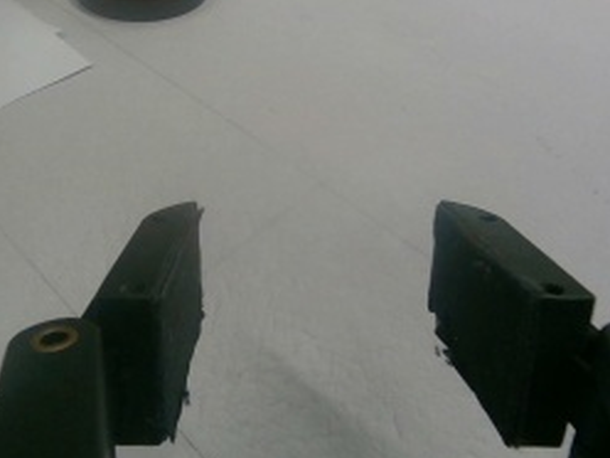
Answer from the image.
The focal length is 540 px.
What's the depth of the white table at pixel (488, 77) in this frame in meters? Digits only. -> 0.248
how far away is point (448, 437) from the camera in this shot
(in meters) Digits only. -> 0.139
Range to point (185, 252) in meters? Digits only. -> 0.088
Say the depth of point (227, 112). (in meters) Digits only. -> 0.214
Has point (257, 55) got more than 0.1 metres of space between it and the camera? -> yes
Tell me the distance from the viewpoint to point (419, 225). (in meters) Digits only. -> 0.185
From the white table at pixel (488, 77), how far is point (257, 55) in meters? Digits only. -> 0.106
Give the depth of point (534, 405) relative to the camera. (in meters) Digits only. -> 0.075
